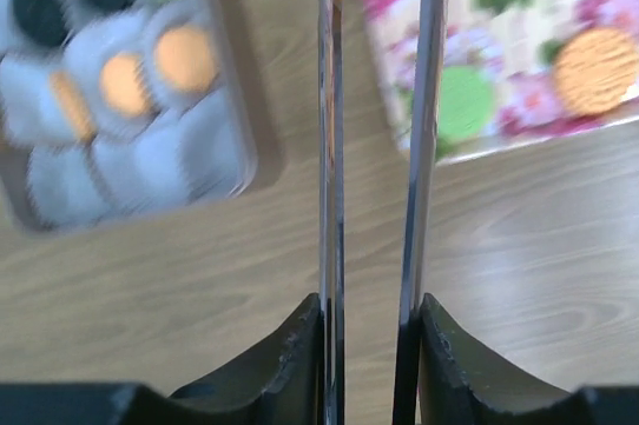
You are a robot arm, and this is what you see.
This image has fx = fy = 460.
Question: Left/right offset of the orange round cookie @ x=599, y=64 with respect to the end effector?
A: left by 0.131 m B: right by 0.131 m
Answer: B

Question: In order to align with the flowered tray @ x=515, y=13, should the arm translate left or right?
A: left B: right
Answer: B

Question: What is the forward (approach-axis) distance from the jaw tips to the orange round cookie @ x=599, y=64?
A: 0.099 m B: 0.169 m
Answer: B

Question: What depth does the camera see the flowered tray @ x=515, y=13 at?
A: 0.275 m B: 0.417 m
Answer: A

